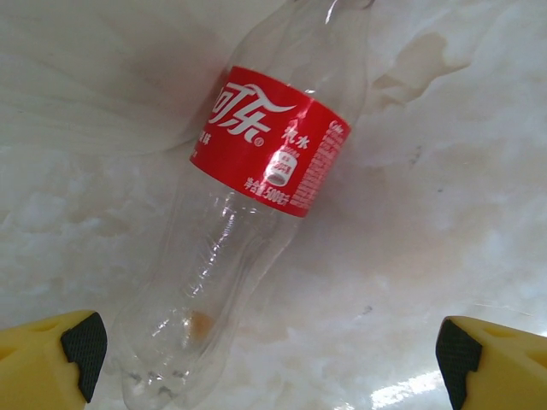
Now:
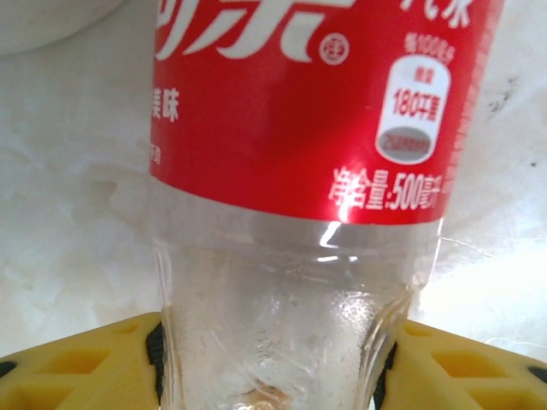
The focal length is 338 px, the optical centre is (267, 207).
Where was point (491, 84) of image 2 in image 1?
[408, 150]
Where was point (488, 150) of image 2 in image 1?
[413, 184]
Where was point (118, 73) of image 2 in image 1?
hidden
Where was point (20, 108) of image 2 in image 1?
[153, 180]
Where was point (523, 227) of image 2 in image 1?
[442, 227]
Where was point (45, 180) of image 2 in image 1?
[163, 220]
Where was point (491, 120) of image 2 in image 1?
[411, 168]
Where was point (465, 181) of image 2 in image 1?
[403, 202]
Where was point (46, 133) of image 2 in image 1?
[167, 193]
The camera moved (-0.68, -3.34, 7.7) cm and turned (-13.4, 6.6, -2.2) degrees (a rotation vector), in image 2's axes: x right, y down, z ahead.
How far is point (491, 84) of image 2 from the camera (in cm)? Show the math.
Match in image 1: (408, 150)
Lens distortion: small
Corrected for the turn = (408, 150) rotated by (13.4, -6.6, 2.2) degrees = (375, 73)
Parallax in x = 375 − 491 = -116 px
Pixels from centre = 375 − 267 = 108 px
Depth = (focal length × move right − pixels from centre × move ahead) / parallax = (338 × (-0.68) − 108 × 7.7) / (-116) = (-229.84 − 831.6) / (-116) = -1061.44 / (-116) = 9.2 cm
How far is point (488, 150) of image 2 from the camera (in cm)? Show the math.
Match in image 1: (413, 184)
Lens distortion: small
Corrected for the turn = (413, 184) rotated by (13.4, -6.6, 2.2) degrees = (376, 110)
Parallax in x = 376 − 488 = -112 px
Pixels from centre = 376 − 267 = 109 px
Depth = (focal length × move right − pixels from centre × move ahead) / parallax = (338 × (-0.68) − 109 × 7.7) / (-112) = (-229.84 − 839.3) / (-112) = -1069.14 / (-112) = 9.5 cm
